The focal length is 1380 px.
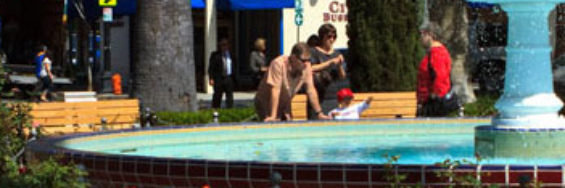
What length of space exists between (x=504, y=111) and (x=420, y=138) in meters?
3.44

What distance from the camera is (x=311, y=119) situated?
16043 mm

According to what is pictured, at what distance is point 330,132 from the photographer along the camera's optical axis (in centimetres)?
1442

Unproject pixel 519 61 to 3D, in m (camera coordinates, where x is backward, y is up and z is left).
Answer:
(-11.03, 0.26, -1.90)

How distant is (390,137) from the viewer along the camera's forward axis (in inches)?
568

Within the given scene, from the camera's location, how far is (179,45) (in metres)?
20.3

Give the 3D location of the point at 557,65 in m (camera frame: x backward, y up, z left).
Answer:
(-33.69, 0.71, -6.74)

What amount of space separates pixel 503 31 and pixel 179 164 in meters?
29.6

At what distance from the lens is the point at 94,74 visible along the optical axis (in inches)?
1769

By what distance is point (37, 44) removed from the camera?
36.5 m

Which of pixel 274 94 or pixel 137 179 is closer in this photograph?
pixel 137 179

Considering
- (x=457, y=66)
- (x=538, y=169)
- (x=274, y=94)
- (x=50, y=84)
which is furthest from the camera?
(x=50, y=84)

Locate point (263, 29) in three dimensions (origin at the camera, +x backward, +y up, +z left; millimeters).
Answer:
(-40813, 1907, 572)

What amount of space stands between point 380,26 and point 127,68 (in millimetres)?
23040

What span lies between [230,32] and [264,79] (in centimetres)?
2573

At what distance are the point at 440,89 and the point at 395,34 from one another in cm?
831

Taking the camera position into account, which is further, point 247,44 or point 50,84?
point 247,44

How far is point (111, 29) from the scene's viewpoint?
1842 inches

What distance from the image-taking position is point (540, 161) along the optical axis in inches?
413

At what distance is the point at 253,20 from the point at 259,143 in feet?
90.4

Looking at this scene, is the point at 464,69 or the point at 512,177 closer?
the point at 512,177

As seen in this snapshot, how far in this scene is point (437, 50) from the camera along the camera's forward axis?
14.6 meters

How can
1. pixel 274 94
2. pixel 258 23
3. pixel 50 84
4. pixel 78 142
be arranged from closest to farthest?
1. pixel 78 142
2. pixel 274 94
3. pixel 50 84
4. pixel 258 23
